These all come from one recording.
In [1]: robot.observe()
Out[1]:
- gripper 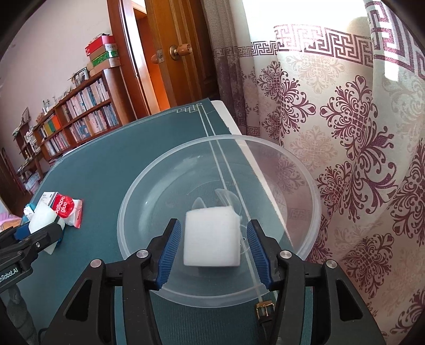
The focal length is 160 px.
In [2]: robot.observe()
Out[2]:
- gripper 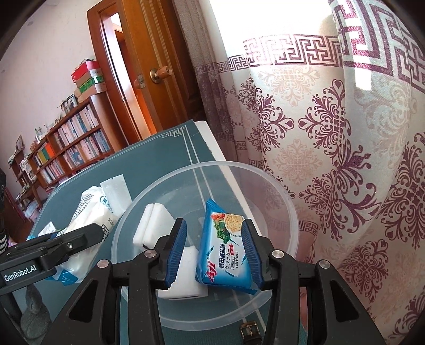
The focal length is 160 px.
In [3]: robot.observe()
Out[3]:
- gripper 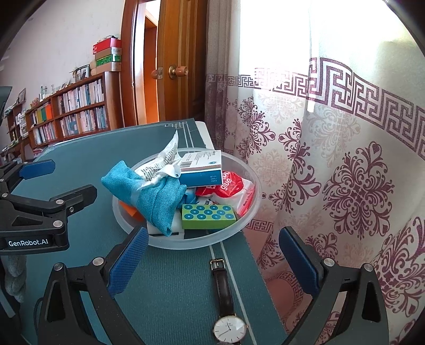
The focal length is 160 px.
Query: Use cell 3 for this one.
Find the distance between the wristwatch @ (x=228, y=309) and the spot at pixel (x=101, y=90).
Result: 159.8 cm
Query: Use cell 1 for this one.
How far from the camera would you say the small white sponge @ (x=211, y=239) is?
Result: 12.8 cm
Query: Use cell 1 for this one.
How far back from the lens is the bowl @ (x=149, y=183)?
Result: 21.5 cm
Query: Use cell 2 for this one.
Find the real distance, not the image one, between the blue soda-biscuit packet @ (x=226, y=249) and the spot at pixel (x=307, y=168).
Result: 22.3 cm
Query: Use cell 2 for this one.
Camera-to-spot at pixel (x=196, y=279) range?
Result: 12.3 cm
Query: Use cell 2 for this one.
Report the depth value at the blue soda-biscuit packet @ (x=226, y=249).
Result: 13.7 cm
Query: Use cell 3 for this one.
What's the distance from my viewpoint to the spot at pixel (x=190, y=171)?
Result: 19.3 cm
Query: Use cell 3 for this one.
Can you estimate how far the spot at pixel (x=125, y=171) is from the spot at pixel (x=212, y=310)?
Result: 18.5 cm
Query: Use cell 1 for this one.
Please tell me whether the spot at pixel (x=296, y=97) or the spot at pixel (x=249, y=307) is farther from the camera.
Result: the spot at pixel (x=296, y=97)
